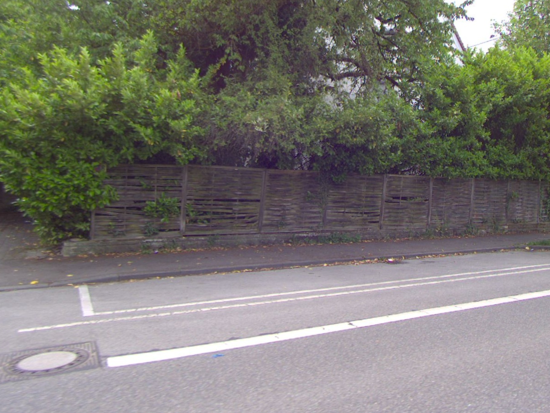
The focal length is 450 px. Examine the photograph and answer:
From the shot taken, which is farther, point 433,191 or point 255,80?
point 433,191

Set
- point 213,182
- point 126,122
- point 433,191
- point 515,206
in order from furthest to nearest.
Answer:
point 515,206 → point 433,191 → point 213,182 → point 126,122

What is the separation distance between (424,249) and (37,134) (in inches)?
334

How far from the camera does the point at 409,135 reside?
38.0 feet

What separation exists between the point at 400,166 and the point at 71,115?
8.26m

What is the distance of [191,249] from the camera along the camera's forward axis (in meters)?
9.86

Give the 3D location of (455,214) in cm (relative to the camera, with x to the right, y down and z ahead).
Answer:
(562, 23, 1365)

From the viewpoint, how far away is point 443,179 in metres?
13.2

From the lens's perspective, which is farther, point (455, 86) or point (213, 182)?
point (455, 86)

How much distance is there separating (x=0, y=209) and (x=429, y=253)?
15.0 m

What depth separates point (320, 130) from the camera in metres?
10.0

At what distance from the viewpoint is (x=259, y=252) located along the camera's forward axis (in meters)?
9.73

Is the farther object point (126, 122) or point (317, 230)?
point (317, 230)

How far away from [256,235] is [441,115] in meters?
5.96

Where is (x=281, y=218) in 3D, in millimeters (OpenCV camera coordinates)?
(180, 272, 11131)

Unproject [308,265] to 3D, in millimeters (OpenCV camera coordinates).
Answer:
(681, 1117, 9010)

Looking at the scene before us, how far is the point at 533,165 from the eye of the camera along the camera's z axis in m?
14.9

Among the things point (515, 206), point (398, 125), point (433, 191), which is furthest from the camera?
point (515, 206)

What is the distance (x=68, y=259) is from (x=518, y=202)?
1365cm

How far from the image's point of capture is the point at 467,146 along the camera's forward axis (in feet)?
46.9

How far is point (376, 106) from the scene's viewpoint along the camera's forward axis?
10.4m

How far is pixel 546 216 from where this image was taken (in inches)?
620

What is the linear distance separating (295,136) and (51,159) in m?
4.64
